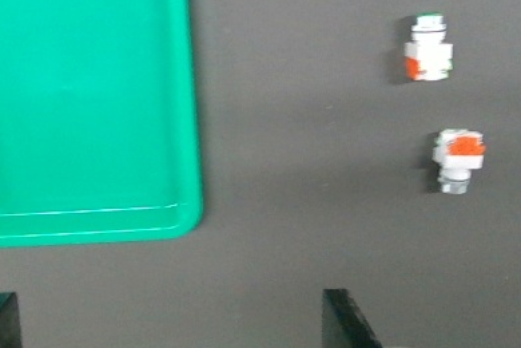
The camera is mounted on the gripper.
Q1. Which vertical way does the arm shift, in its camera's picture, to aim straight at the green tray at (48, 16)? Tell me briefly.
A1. Should be up.

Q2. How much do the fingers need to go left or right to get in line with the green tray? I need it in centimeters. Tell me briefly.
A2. Close to 14.6 cm to the left.

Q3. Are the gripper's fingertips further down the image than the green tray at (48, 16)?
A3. Yes.

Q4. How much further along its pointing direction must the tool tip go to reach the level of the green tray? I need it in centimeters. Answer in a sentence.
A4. That'd be 36.3 cm.

